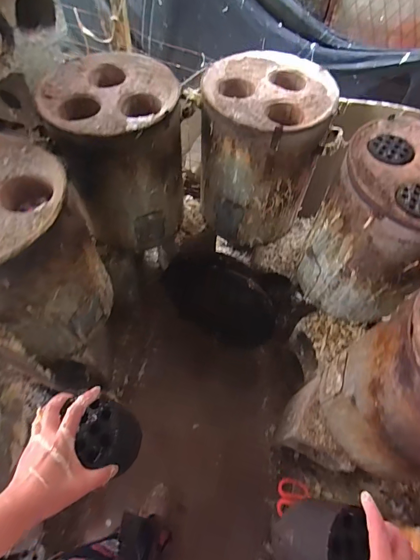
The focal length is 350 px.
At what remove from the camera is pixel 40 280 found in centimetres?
72.8

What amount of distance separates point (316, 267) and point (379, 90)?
96.4 centimetres

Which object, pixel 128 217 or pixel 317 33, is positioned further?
pixel 317 33

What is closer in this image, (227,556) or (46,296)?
(46,296)

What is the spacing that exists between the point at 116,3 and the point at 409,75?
1156 mm

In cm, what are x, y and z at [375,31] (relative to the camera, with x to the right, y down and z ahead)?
(69.0, -103.8, 144.5)

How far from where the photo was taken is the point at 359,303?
3.297 ft

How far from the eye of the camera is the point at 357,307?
103.0cm

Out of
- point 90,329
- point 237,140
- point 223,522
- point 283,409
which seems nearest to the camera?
point 237,140

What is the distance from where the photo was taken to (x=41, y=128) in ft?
2.985

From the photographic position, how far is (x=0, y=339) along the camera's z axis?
74.4 cm

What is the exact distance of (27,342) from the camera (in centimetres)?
85.8

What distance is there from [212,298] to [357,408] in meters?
0.703

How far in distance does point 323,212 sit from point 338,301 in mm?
281

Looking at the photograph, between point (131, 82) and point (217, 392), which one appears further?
point (217, 392)

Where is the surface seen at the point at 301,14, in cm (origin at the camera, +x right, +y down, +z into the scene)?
(35.7, -103.5, 135.0)

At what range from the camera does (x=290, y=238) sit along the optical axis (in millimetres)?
1270

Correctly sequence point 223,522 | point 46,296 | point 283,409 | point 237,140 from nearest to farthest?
point 46,296 → point 237,140 → point 223,522 → point 283,409

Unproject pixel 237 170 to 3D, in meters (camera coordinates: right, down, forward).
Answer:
(0.077, -0.310, 0.978)

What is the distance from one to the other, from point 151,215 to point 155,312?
0.483m

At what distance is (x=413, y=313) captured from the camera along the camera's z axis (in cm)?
61.6

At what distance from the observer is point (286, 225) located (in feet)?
4.029

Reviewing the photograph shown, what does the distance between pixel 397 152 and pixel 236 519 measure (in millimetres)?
1180
